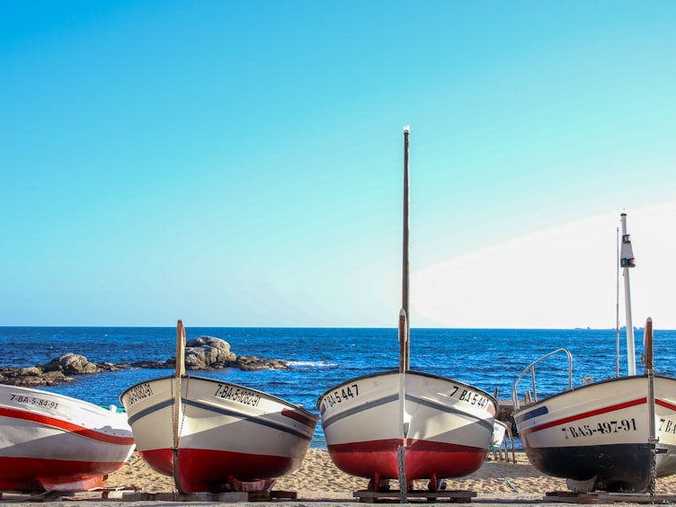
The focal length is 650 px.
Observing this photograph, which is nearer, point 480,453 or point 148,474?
point 480,453

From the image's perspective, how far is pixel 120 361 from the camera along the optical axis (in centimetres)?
5678

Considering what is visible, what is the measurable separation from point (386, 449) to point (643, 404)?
3.15 metres

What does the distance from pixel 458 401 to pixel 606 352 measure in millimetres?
76631

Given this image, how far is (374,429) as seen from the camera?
799 cm

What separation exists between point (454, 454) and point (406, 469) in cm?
72

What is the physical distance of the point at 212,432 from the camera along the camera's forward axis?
828 centimetres

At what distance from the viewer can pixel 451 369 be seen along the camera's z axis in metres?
54.3

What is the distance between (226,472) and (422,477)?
8.41 ft

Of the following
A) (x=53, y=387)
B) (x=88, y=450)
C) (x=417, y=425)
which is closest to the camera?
(x=417, y=425)

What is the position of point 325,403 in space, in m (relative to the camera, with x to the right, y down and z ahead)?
(-0.16, 2.04, 8.87)

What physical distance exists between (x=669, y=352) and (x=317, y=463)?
7494 centimetres

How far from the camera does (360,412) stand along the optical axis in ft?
26.6

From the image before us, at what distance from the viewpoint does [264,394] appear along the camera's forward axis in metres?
8.93

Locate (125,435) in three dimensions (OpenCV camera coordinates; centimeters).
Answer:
(-335, 287, 1026)

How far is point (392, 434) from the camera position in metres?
7.81

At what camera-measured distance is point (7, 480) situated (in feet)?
29.6

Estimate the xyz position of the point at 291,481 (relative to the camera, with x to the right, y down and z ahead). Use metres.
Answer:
(-0.85, 4.21, 12.01)

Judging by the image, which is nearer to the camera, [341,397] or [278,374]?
[341,397]

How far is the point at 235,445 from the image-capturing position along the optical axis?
845cm

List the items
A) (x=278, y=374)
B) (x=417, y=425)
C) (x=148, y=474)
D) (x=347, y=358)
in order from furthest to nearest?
(x=347, y=358)
(x=278, y=374)
(x=148, y=474)
(x=417, y=425)

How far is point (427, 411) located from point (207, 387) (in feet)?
9.15
